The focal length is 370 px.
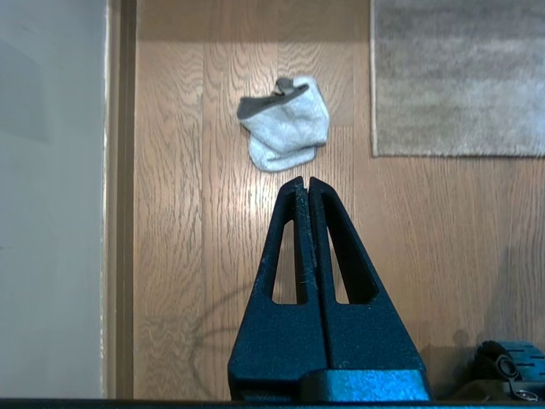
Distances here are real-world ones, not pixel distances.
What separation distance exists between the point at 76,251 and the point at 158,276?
0.161 metres

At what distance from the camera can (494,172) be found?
61.1 cm

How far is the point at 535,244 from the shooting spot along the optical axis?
0.607 metres

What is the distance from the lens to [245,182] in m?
0.623

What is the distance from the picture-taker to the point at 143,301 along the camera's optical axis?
0.622 metres

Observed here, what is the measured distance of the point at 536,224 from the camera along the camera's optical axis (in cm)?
60.7

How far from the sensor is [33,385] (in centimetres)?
41.0

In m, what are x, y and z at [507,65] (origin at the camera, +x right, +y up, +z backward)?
(0.384, 0.228, -0.603)

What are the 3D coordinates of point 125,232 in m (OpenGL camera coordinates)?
(-0.236, -0.044, -0.593)

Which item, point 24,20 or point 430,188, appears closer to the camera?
point 24,20

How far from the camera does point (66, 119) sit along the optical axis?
0.458 metres

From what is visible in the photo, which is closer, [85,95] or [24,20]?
[24,20]

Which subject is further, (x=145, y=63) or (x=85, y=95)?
(x=145, y=63)

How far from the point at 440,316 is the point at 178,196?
480 mm

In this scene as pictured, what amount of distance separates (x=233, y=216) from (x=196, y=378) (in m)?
0.280

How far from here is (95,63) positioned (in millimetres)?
528

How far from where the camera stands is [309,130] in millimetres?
566

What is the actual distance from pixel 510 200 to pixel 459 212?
86mm

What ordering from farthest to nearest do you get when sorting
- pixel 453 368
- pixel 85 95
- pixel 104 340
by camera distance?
1. pixel 453 368
2. pixel 104 340
3. pixel 85 95

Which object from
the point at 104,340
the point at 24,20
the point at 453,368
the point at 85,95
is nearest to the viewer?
the point at 24,20

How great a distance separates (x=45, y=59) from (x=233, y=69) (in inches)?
11.33

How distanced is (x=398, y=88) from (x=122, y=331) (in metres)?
0.593

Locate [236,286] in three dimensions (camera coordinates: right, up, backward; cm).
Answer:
(-6.1, -13.8, -62.1)
